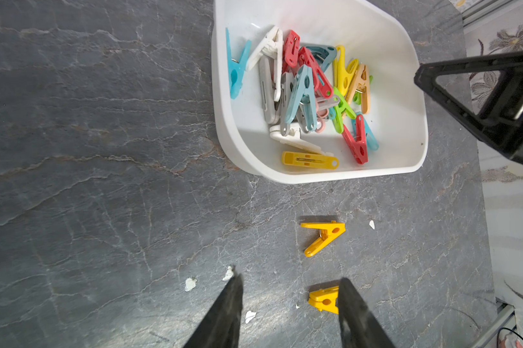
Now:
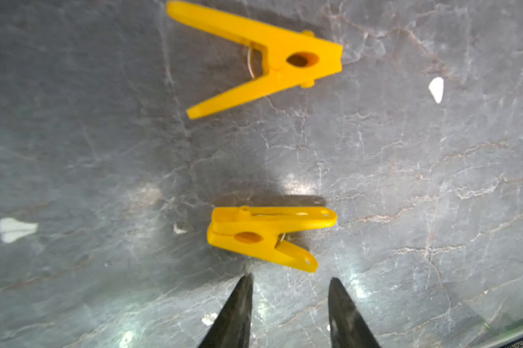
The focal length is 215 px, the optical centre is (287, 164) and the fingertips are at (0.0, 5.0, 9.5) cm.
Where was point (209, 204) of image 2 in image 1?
[307, 291]
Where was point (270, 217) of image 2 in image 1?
[331, 291]
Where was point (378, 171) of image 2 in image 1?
[361, 262]
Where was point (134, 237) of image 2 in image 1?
[283, 313]
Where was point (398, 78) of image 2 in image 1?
[359, 224]
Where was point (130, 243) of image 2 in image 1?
[282, 317]
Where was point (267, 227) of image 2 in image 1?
[332, 295]
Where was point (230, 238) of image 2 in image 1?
[320, 303]
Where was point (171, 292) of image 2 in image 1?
[293, 344]
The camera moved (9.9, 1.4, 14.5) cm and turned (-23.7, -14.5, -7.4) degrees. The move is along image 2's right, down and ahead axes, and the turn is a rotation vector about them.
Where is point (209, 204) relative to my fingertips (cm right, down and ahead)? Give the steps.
In image 1: (307, 291)
Lens distortion: small
With the camera's turn undone = (307, 291) rotated by (23.7, 14.5, 7.4) degrees = (348, 197)
Disparity in x = 348 - 209 = 139 px
Pixels from centre = 348 - 287 = 61 px
Depth = (focal length × move right - pixels from centre × move ahead) / disparity = (215 × 9.9 - 61 × 14.5) / 139 = (2128.5 - 884.5) / 139 = 1244 / 139 = 8.9 cm
Right of the camera = (x - centre x) × depth / focal length = (209 - 287) × 8.9 / 215 = -3.2 cm
Down from the camera = (y - centre y) × depth / focal length = (204 - 164) × 8.9 / 215 = 1.7 cm
Offset = (right, down, depth) - fingertips = (-3.2, 1.7, 8.9) - (0.0, 5.0, 9.5) = (-3.2, -3.3, -0.6) cm
Between the fingers? no
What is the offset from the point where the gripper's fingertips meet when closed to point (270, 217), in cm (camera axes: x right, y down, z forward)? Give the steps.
In image 1: (331, 291)
Lens distortion: small
With the camera's turn undone = (331, 291) rotated by (23.7, 14.5, 7.4) degrees = (371, 202)
Disparity in x = 371 - 270 = 101 px
Pixels from centre = 371 - 287 = 84 px
Depth = (focal length × move right - pixels from centre × move ahead) / disparity = (215 × 9.9 - 84 × 14.5) / 101 = (2128.5 - 1218) / 101 = 910.5 / 101 = 9.0 cm
Right of the camera = (x - centre x) × depth / focal length = (270 - 287) × 9.0 / 215 = -0.7 cm
Down from the camera = (y - centre y) × depth / focal length = (217 - 164) × 9.0 / 215 = 2.2 cm
Offset = (right, down, depth) - fingertips = (-0.7, 2.2, 9.0) - (0.0, 5.0, 9.5) = (-0.7, -2.8, -0.5) cm
Between the fingers? no
